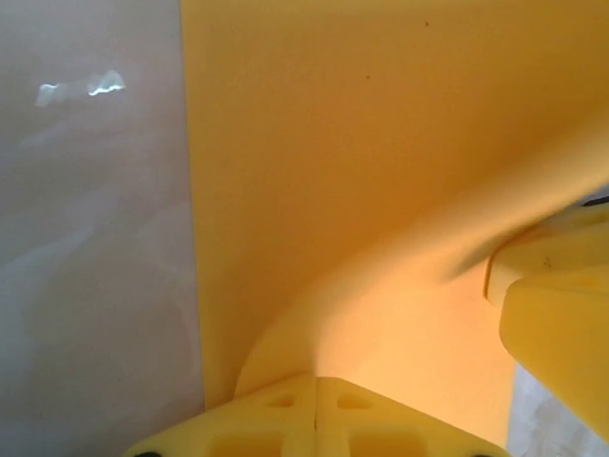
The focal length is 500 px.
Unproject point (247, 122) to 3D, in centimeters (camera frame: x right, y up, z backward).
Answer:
(-0.8, 1.5, -7.1)

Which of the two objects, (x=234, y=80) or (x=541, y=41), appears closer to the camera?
(x=234, y=80)

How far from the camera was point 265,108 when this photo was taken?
7.2 centimetres

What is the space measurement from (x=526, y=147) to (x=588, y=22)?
0.114 ft

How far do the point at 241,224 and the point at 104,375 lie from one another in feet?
0.092

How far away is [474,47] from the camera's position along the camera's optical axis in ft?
0.317

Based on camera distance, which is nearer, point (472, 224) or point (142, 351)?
point (142, 351)

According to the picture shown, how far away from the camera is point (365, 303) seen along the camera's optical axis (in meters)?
0.097

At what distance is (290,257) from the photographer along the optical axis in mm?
83

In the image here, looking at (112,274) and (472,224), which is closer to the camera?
(112,274)

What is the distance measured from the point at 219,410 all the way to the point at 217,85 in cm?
4.8

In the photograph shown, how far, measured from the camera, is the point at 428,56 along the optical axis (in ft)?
0.295

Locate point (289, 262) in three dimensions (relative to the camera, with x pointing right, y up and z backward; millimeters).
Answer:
(-2, -6, -83)

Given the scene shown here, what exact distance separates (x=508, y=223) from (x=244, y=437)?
78 millimetres

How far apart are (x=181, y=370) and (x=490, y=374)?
0.097 m

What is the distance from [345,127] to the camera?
3.24 inches

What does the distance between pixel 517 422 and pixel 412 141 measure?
0.115 m

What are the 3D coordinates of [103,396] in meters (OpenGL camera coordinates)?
(-0.028, -0.023, -0.070)

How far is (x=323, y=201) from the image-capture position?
84 millimetres

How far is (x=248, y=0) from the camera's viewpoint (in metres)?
0.066

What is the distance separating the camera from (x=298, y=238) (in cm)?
8.2
